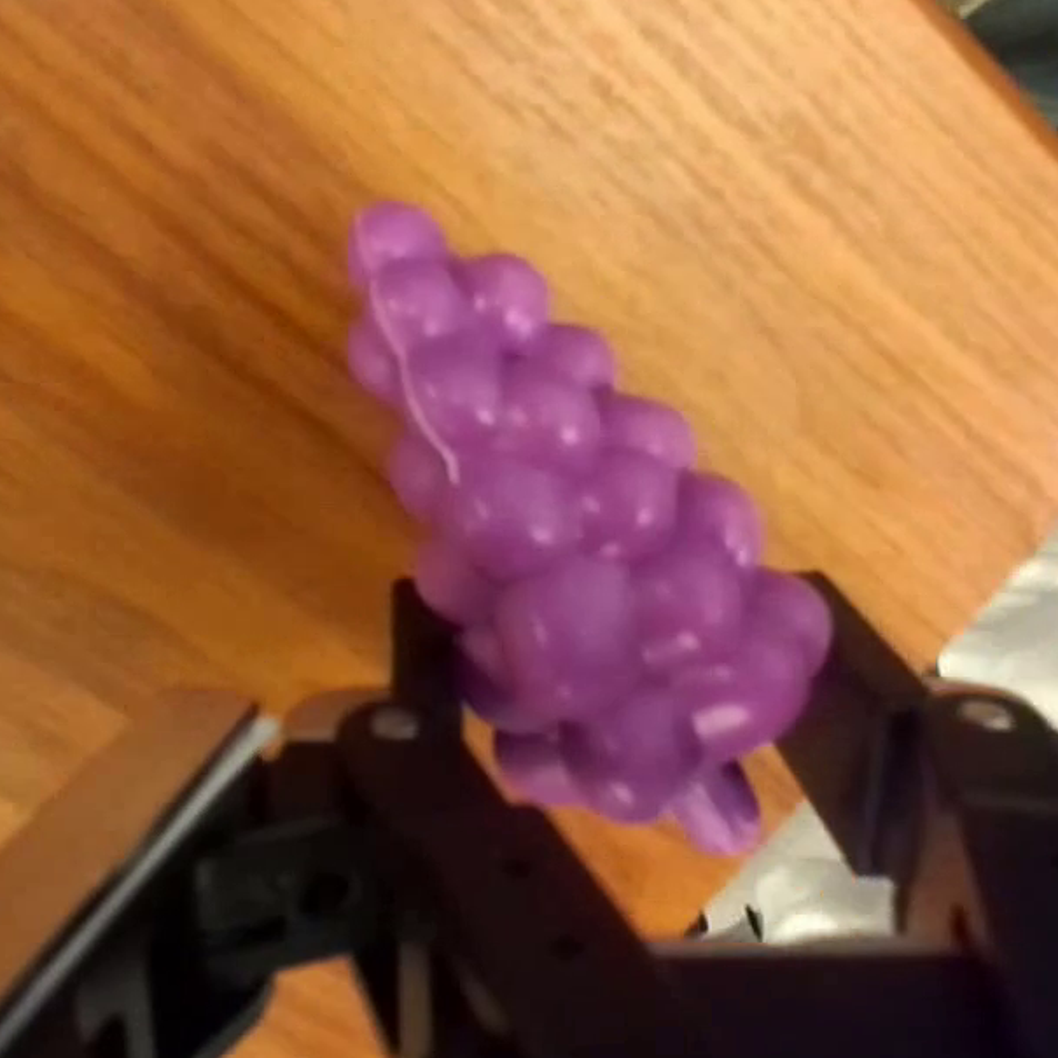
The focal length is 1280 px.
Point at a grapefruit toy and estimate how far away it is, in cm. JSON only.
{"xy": [579, 544], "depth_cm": 14.4}
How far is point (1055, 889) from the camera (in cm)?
9.3
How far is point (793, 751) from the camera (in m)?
0.160
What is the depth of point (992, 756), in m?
0.120
